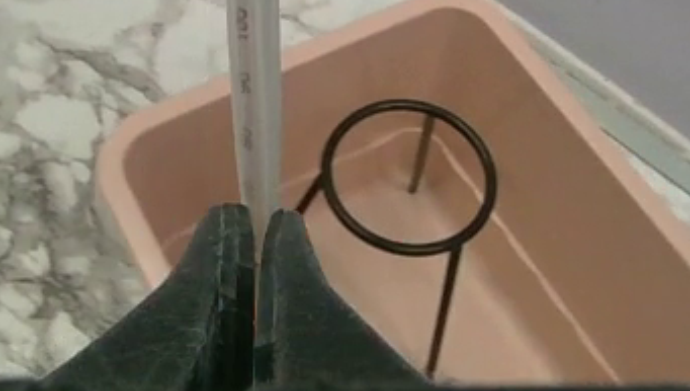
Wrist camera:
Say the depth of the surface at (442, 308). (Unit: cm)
43.9 cm
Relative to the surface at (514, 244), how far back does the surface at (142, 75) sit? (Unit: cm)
7.7 cm
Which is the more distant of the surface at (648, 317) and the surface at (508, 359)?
The surface at (508, 359)
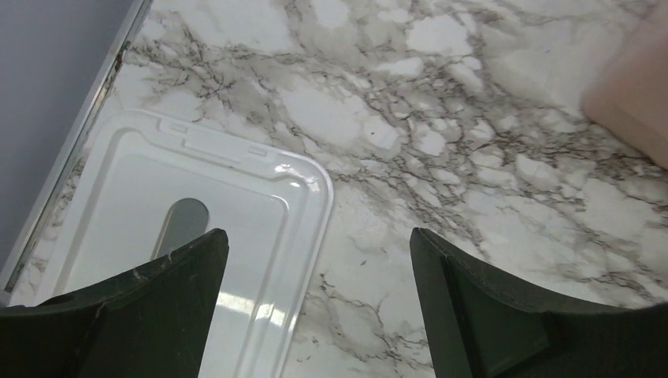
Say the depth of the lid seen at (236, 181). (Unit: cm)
28.2 cm
